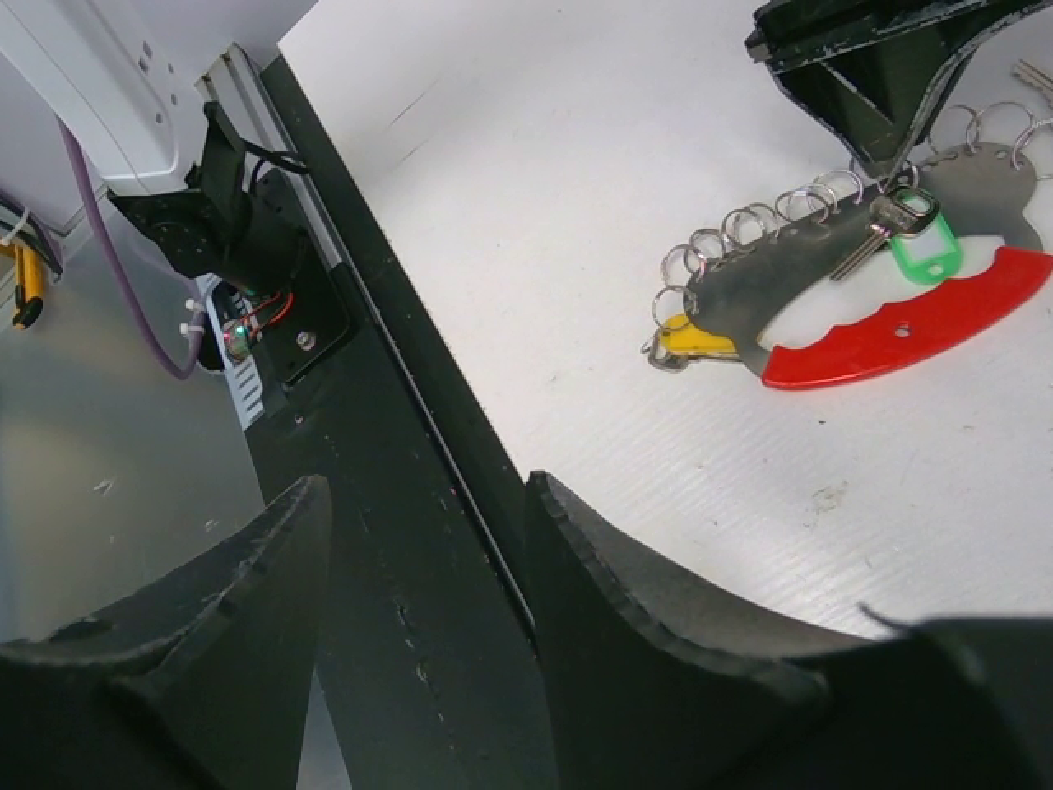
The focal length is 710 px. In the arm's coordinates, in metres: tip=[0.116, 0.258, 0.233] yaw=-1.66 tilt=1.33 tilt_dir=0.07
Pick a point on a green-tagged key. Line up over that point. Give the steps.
Green-tagged key: at (927, 254)
Spot straight below the gripper: (689, 601)
Error right in the image ≈ 0.123 m
Error up in the image ≈ 0.140 m
Image right, in the arm's axes = (cos(yaw), sin(yaw)) = (cos(-1.66), sin(-1.66)) = (-0.089, -0.996)
Image up, in the arm's axes = (-sin(yaw), cos(yaw)) = (0.996, -0.089)
Move = error right · image right + error up · image up = 0.123 · (-0.089, -0.996) + 0.140 · (0.996, -0.089) = (0.128, -0.135) m
Target = tip + move = (0.116, 0.258) + (0.128, -0.135) = (0.244, 0.123) m
Distance to move = √(0.128² + (-0.135)²) = 0.186 m
Lined up before the move (within 0.02 m)? 0.186 ≥ 0.02, so no
